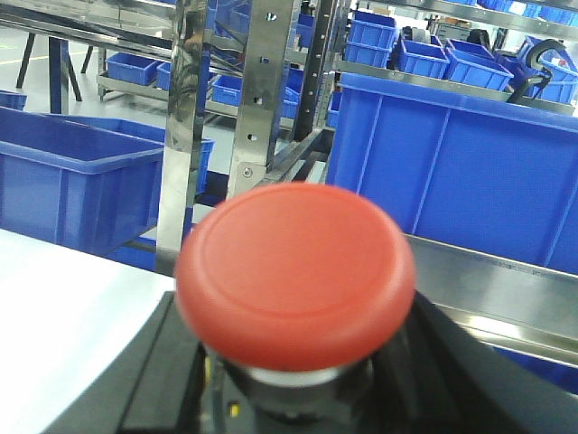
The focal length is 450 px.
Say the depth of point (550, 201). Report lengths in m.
approx. 0.448 m
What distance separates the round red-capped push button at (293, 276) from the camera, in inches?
approx. 3.1 in
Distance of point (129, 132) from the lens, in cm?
approx. 139.7 cm
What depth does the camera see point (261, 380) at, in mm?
approx. 75 mm
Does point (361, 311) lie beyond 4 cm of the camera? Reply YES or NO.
YES
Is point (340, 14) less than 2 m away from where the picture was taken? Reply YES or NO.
YES
